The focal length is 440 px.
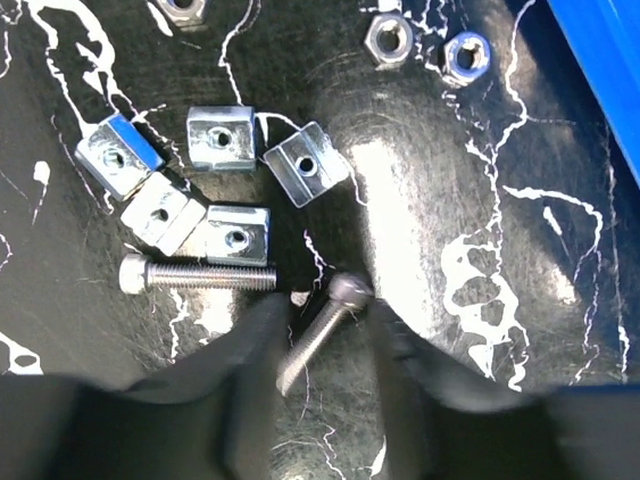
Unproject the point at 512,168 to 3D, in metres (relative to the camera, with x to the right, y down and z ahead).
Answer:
(0.064, -0.023, 0.145)

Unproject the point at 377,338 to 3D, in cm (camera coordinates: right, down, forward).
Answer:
(1.5, 2.6, 11.4)

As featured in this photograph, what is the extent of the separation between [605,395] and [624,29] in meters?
0.120

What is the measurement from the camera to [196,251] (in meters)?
0.146

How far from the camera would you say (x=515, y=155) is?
14.4 cm

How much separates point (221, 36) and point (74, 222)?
7.4 centimetres

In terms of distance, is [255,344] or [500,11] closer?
[255,344]

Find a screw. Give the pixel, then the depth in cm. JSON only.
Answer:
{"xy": [347, 292], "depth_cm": 14.8}

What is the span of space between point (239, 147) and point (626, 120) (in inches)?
4.56

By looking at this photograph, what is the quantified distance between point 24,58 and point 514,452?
0.517 feet

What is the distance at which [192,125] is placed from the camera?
0.428 ft

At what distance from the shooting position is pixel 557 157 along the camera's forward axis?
14.5 cm

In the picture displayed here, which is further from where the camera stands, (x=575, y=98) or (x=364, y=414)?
(x=364, y=414)

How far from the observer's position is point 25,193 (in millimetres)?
141

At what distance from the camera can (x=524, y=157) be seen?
0.144 metres

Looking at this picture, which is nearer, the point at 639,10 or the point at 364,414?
the point at 639,10

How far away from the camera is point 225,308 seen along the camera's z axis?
15.1 centimetres

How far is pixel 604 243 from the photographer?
0.152m
